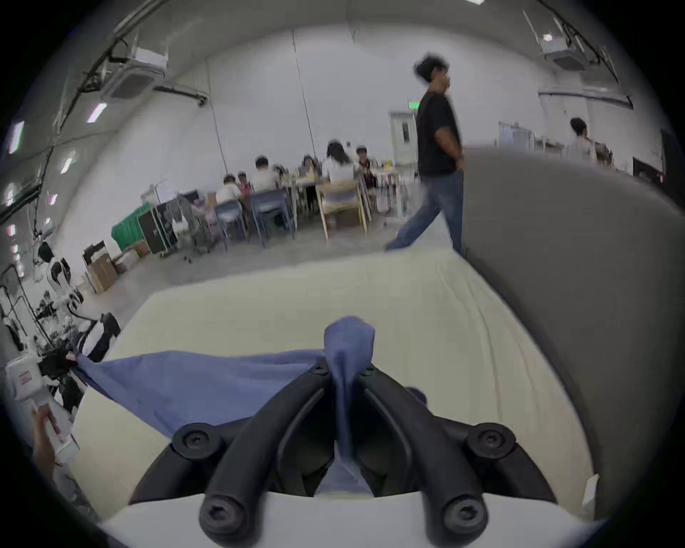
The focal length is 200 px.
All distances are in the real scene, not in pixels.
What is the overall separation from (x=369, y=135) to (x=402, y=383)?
5.52m

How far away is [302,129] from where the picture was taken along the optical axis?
4.25 meters

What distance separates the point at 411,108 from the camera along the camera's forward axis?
393.3 cm

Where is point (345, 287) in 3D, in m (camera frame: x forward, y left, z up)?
(0.790, -0.012, -0.050)

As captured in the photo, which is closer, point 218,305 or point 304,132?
point 218,305

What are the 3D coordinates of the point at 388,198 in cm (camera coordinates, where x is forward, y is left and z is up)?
(322.1, -77.5, 127.5)

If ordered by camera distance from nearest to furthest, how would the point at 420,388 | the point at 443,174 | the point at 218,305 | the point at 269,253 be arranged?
the point at 420,388 < the point at 218,305 < the point at 443,174 < the point at 269,253

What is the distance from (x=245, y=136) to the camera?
4206mm

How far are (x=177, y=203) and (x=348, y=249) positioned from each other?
282.4 centimetres

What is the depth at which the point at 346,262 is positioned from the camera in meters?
0.97

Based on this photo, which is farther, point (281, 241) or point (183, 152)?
point (183, 152)

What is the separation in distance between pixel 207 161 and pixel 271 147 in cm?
204.1

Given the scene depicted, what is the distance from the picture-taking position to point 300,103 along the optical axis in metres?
3.85

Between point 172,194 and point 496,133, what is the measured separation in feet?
34.48

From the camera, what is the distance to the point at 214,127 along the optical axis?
154.33 inches

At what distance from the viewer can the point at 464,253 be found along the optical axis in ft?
2.71

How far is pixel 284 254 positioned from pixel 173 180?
590.1cm

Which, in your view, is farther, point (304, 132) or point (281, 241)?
point (304, 132)

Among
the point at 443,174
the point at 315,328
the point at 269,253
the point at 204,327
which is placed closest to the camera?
the point at 315,328

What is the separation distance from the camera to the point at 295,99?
3.78 metres

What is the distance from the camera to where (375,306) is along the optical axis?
665mm

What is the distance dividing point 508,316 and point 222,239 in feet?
14.64

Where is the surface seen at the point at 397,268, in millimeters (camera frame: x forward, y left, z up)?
(842, -233, 26)
